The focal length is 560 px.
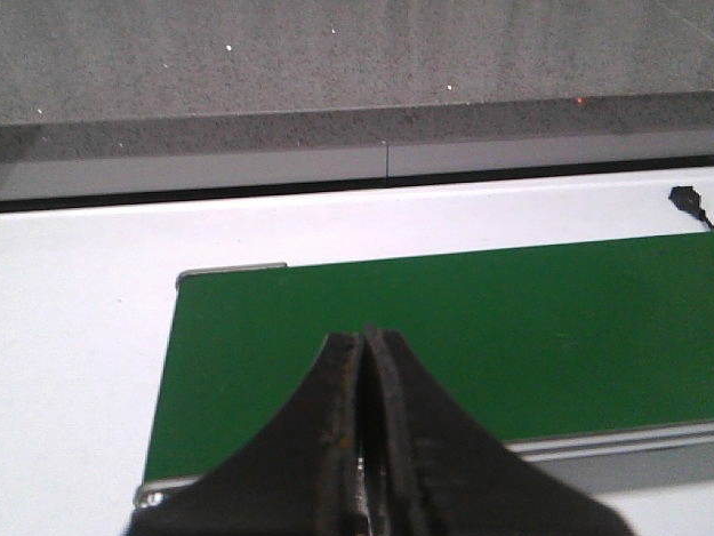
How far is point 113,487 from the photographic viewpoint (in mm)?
367

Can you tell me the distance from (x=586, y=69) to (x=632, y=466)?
0.395m

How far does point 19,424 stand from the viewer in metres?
0.399

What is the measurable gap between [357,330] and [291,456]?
11.77 inches

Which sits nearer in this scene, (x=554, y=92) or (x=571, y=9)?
(x=554, y=92)

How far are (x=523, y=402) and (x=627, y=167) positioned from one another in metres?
0.385

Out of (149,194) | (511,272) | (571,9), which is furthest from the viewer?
(571,9)

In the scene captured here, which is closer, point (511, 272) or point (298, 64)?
point (511, 272)

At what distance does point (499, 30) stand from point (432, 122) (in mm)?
201

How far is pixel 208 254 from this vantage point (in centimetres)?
52.0

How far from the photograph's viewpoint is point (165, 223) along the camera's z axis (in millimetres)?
554

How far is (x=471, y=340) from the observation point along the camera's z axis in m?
0.359

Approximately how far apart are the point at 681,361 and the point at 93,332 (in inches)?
16.56

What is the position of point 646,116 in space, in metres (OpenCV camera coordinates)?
(0.283, -0.149, 0.550)

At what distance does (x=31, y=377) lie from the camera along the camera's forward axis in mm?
425

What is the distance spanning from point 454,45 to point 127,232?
0.401m

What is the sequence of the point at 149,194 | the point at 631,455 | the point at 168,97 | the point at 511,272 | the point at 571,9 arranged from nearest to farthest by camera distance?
1. the point at 631,455
2. the point at 511,272
3. the point at 168,97
4. the point at 149,194
5. the point at 571,9

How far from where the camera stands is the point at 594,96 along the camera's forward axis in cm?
53.3

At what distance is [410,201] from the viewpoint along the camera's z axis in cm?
57.5

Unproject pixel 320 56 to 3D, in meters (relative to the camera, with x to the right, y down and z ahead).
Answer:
(-0.040, -0.229, 0.603)

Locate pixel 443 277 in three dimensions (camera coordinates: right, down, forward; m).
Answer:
(0.062, 0.006, 0.399)

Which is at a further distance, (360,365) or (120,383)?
(120,383)

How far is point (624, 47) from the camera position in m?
0.612
